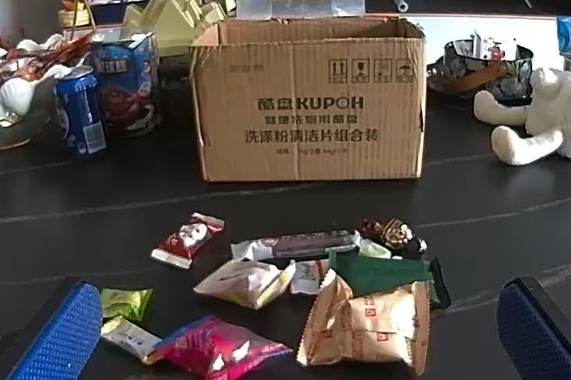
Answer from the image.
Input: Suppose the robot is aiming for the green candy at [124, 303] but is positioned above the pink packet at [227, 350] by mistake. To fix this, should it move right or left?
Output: Left
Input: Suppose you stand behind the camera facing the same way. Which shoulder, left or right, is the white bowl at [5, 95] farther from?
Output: Right
